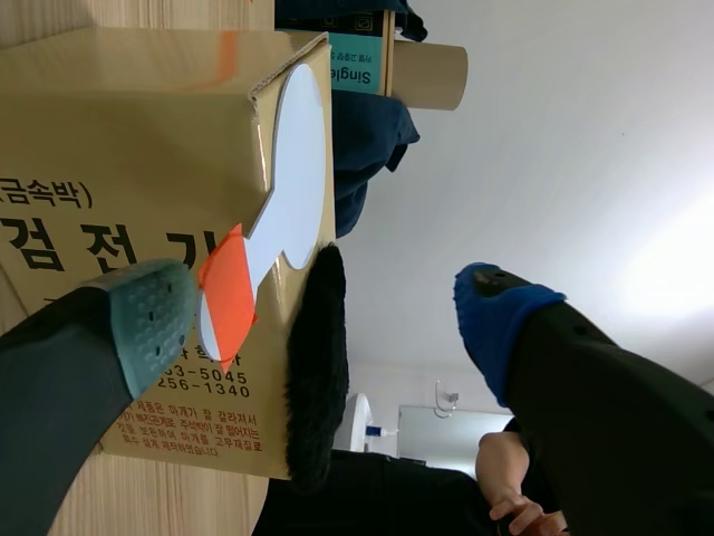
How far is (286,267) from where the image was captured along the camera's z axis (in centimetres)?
14.7

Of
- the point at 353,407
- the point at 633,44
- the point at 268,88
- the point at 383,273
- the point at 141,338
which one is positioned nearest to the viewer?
the point at 141,338

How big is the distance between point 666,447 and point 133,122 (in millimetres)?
134

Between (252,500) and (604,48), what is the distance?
1080 millimetres

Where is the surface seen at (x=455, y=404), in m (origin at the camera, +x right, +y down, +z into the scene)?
(0.513, 0.783, 2.442)

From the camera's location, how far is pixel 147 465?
0.257 metres

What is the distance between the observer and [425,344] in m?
2.232

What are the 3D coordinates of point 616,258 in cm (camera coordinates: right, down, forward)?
(88.1, -2.3, 151.2)

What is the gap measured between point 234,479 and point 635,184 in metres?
1.293

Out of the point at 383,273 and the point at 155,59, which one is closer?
the point at 155,59

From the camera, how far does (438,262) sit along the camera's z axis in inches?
65.07

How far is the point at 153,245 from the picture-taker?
13.6cm

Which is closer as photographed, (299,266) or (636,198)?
(299,266)

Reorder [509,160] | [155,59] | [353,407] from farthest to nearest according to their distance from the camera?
1. [353,407]
2. [509,160]
3. [155,59]

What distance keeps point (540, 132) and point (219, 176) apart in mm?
1175

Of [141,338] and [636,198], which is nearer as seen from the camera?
[141,338]

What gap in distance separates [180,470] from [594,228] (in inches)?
56.17

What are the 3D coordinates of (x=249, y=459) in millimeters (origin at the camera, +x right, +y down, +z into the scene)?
(-52, 88, 197)

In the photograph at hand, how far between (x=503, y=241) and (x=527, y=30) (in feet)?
2.406

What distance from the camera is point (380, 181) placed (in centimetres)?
133.7

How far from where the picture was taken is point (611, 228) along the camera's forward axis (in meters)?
1.388

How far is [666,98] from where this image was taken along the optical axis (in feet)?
3.331

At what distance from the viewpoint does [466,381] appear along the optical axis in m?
2.460
